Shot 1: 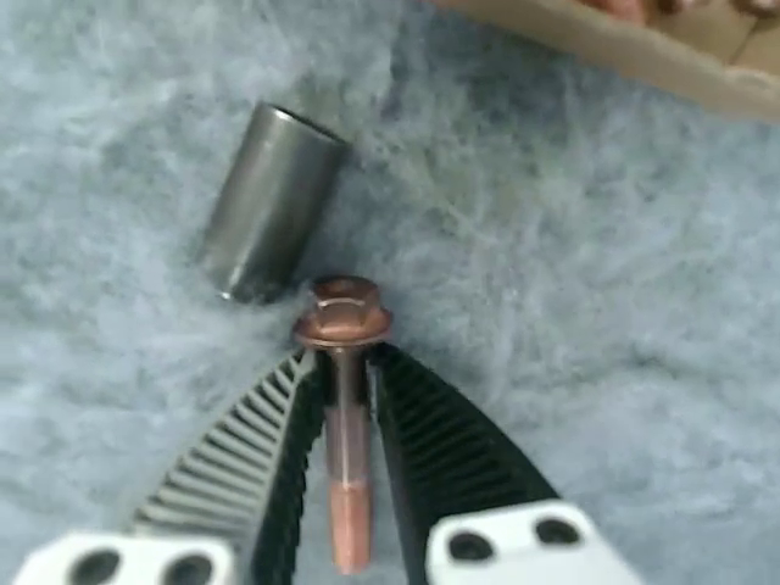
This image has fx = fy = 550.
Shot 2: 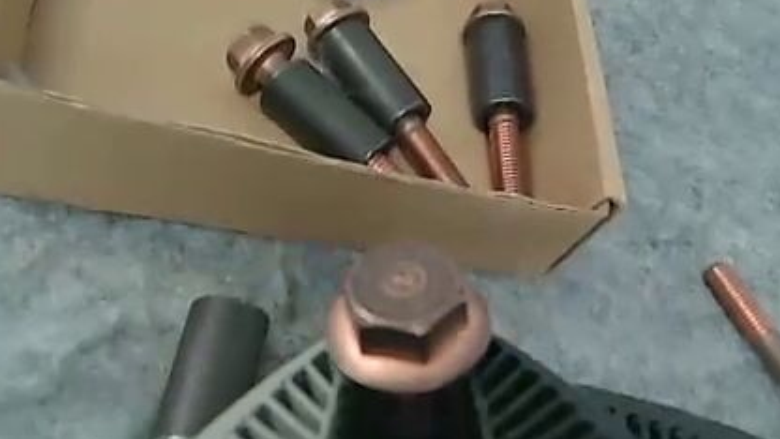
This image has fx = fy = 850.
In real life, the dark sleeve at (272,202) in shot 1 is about 4 cm long.
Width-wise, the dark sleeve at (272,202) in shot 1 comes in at 2 cm.
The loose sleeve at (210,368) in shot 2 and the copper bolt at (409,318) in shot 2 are 6 cm apart.
